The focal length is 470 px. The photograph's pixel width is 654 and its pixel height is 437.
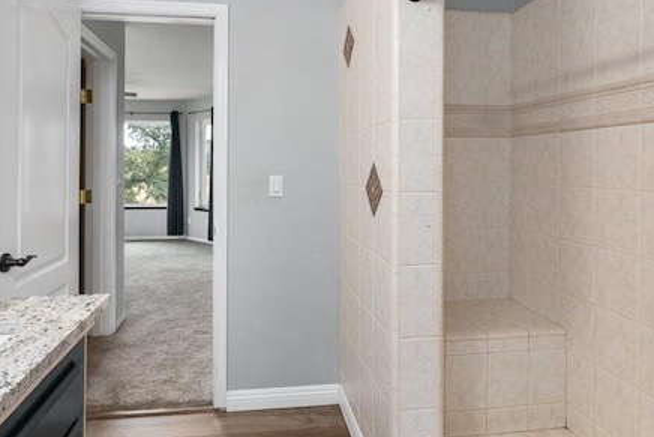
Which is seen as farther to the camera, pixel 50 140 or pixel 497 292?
pixel 497 292

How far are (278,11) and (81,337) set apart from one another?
186 centimetres

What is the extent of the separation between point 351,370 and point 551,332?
924 mm

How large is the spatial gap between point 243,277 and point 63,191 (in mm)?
952

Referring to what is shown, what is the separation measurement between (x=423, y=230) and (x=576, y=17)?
1.32 meters

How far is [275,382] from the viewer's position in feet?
8.26

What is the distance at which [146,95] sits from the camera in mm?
7665

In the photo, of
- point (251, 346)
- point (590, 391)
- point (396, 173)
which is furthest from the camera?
point (251, 346)

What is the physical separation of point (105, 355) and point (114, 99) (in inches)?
70.8

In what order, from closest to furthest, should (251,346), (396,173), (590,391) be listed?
1. (396,173)
2. (590,391)
3. (251,346)

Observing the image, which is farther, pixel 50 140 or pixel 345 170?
pixel 345 170

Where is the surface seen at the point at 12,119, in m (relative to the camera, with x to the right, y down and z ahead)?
(-1.09, -0.34, 1.54)

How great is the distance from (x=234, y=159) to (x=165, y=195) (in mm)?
6664

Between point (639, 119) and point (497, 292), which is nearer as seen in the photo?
point (639, 119)

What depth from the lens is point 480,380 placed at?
2.15 m

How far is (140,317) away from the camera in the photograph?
155 inches

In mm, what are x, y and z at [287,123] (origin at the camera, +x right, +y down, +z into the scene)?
(-212, -498, 2433)

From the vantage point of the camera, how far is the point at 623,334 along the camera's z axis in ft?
6.30

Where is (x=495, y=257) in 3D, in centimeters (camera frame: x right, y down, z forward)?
(92, 21, 266)

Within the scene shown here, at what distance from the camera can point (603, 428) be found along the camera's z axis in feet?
6.66

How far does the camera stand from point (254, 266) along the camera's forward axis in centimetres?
246

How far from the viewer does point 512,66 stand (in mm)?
2589

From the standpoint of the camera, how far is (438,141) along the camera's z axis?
1.63m
